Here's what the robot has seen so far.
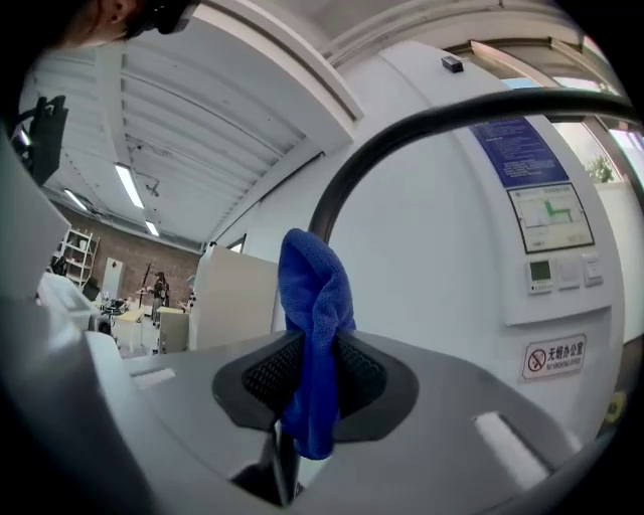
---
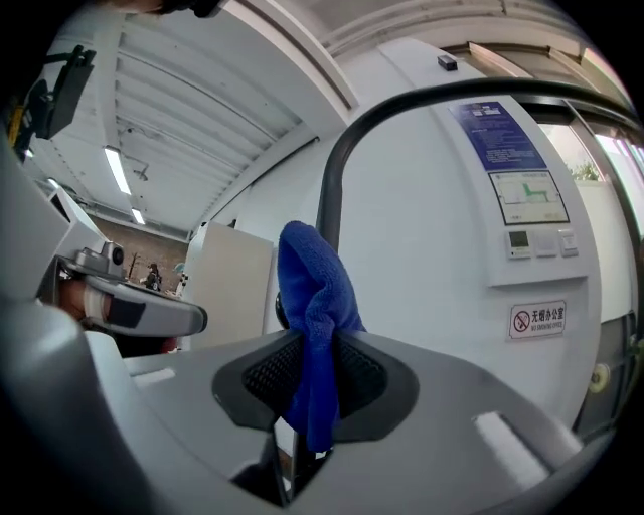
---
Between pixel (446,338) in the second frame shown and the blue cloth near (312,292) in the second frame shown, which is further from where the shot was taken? pixel (446,338) in the second frame shown
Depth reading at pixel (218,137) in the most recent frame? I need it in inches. 45.4
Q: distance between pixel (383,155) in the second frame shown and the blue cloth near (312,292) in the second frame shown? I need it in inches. 32.6
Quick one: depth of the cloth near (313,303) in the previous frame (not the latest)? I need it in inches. 4.0
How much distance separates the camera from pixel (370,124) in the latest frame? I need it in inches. 6.0
